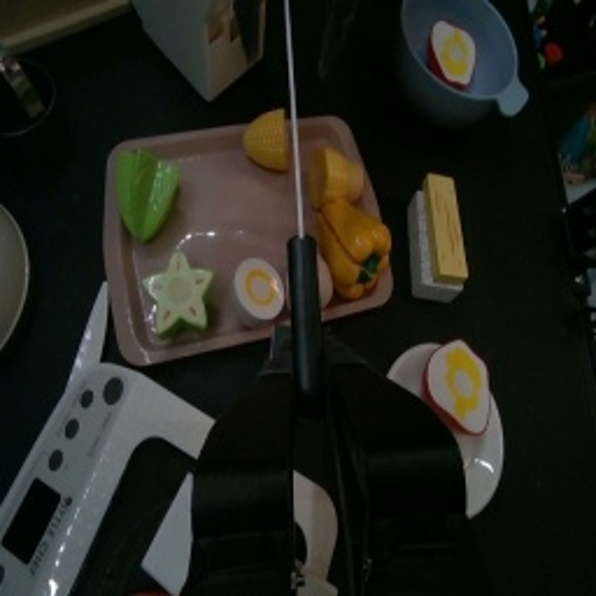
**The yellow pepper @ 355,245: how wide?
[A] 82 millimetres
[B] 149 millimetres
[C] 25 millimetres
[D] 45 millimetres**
[D] 45 millimetres

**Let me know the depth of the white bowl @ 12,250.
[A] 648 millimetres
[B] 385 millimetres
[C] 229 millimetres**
[C] 229 millimetres

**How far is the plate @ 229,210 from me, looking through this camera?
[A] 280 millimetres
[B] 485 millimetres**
[A] 280 millimetres

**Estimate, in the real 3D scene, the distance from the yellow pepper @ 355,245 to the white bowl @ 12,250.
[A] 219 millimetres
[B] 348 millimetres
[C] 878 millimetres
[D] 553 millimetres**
[A] 219 millimetres

